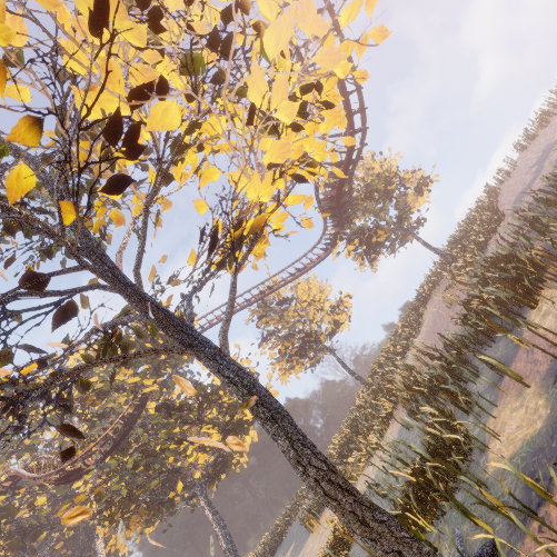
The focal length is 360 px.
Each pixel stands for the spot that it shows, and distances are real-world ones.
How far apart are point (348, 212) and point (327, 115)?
66.8 feet

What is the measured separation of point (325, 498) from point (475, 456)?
4.80m

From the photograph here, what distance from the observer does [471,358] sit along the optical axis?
12.4m

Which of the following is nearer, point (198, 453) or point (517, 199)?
point (517, 199)

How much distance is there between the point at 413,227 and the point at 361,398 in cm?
1480

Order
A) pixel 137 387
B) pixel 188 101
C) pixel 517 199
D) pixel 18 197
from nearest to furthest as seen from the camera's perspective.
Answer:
pixel 18 197, pixel 188 101, pixel 517 199, pixel 137 387

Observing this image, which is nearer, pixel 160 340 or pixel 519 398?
pixel 519 398

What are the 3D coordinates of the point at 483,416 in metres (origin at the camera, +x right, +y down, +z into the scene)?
(4.95, 3.30, 8.92)

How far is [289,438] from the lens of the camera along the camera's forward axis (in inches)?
204

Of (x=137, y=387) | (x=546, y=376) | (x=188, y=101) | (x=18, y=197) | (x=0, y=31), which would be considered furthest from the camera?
(x=137, y=387)

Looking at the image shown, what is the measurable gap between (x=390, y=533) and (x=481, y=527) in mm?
2425

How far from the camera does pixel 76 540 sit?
4591 cm

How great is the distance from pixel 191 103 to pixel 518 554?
8.24 metres

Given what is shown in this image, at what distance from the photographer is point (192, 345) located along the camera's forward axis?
18.4ft

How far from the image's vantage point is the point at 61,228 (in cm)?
370

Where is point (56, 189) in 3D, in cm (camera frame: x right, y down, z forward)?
(-226, -91, 353)

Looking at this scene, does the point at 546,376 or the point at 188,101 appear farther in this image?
the point at 546,376

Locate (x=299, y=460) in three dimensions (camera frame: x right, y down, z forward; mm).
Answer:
(287, 2514, 5118)

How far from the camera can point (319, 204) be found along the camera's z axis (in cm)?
2240

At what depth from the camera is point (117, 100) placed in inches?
169

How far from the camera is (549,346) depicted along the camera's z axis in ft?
25.6

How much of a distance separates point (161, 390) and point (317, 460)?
25.7 m

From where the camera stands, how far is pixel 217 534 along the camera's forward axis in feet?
123
